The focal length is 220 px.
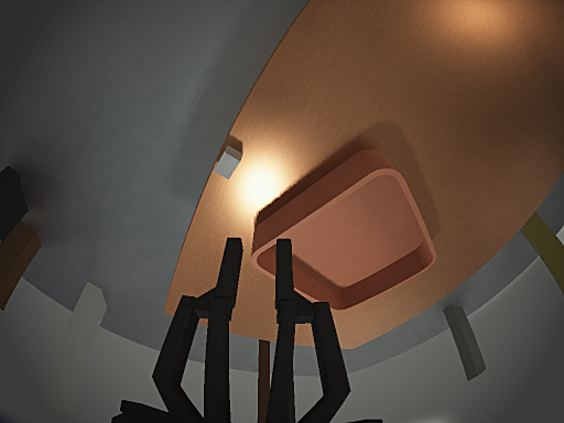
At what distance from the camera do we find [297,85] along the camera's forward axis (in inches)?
8.17

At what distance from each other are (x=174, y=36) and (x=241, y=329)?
1070mm

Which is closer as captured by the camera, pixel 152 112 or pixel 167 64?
pixel 167 64

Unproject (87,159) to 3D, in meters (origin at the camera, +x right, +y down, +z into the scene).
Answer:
(-1.089, -0.293, 0.874)

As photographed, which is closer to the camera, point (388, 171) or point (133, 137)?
point (388, 171)

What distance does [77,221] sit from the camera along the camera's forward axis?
1.155 m

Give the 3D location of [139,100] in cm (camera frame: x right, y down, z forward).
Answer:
(-62.2, -48.3, 73.8)

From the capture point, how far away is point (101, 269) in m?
1.510

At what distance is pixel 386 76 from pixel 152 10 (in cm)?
94.3

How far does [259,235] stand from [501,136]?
17.28 inches

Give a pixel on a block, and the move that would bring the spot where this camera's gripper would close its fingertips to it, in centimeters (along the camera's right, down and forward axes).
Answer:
(228, 162), offset (-4.7, -7.5, 11.0)

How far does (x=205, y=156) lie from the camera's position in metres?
0.933

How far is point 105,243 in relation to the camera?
1294mm

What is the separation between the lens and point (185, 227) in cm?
119.4

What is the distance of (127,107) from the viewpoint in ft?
2.450

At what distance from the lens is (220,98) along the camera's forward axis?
0.776m

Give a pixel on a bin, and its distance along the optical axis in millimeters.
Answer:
(349, 235), 342 millimeters

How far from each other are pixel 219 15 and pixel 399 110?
2.563ft

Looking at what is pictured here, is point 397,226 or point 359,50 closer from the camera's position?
point 359,50
